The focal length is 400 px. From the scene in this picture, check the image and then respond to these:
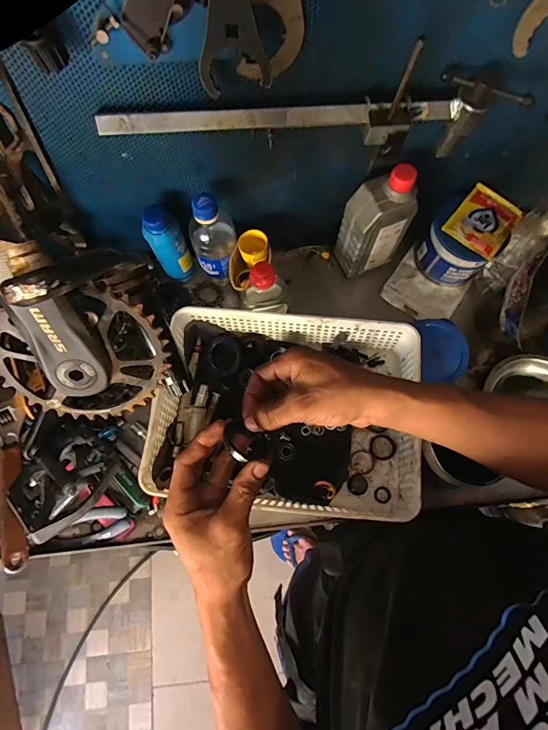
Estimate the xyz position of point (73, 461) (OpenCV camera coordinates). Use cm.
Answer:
(-25.7, 12.4, 50.9)

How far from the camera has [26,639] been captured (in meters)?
1.232

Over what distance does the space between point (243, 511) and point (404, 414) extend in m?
0.162

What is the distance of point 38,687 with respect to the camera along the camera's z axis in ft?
3.900

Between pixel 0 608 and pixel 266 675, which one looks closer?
pixel 266 675

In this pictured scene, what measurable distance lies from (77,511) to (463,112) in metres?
0.583

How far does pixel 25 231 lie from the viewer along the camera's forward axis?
0.170 m

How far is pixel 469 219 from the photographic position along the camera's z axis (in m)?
0.556

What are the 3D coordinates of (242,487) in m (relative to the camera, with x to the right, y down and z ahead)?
(-0.027, 0.106, 0.344)

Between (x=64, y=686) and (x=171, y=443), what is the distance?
1.186 metres

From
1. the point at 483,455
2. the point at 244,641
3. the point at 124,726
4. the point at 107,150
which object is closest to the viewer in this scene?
the point at 244,641

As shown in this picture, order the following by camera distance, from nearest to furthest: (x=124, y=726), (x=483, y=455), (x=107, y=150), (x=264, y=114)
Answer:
(x=483, y=455), (x=264, y=114), (x=107, y=150), (x=124, y=726)

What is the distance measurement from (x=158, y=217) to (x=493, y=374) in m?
0.504

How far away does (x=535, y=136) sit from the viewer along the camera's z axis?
49.6 cm

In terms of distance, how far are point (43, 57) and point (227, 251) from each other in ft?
0.892

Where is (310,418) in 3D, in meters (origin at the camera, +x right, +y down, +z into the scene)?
(0.033, 0.047, 0.355)

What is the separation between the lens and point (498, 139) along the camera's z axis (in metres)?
0.495

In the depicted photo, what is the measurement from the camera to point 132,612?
1.251 meters

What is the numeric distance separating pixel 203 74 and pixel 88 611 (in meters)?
1.449

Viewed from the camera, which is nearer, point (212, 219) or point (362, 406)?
point (362, 406)

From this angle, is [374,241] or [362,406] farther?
[374,241]

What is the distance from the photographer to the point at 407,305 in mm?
618

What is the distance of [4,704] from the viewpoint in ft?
3.726
